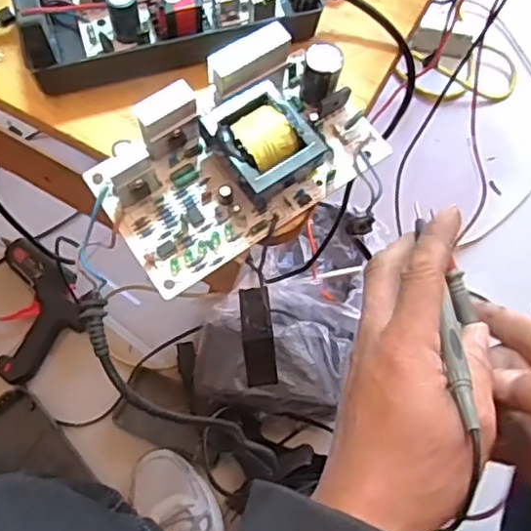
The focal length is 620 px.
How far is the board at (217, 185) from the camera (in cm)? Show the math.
Endpoints: (105, 215), (341, 60)
Real span ≈ 15.5 cm
Span in the image = √((341 - 105)² + (215 - 60)²) = 282 px
Depth = focal length × real span / span in the image = 620 × 15.5 / 282 = 34.1 cm
